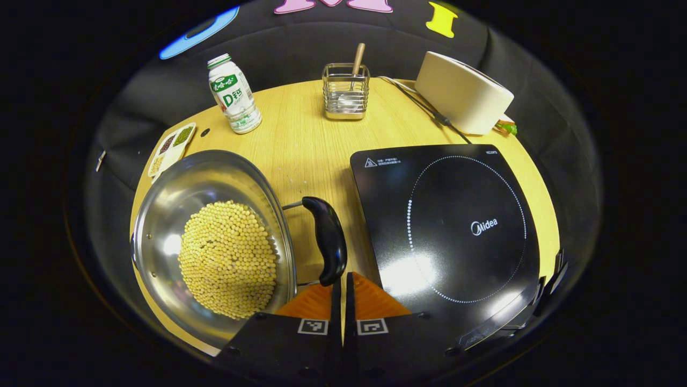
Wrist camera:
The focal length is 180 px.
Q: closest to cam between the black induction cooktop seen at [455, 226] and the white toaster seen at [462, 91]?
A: the black induction cooktop
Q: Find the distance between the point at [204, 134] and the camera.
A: 0.294 meters
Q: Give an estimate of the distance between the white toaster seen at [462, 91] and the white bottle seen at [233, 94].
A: 0.401 meters
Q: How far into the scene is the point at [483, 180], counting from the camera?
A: 0.158 meters
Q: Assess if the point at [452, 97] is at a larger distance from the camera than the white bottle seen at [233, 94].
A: yes
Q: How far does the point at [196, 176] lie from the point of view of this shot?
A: 0.178 meters
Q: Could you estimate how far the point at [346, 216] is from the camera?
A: 0.207 meters
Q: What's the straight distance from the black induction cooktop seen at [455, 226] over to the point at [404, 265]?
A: 0.067 meters
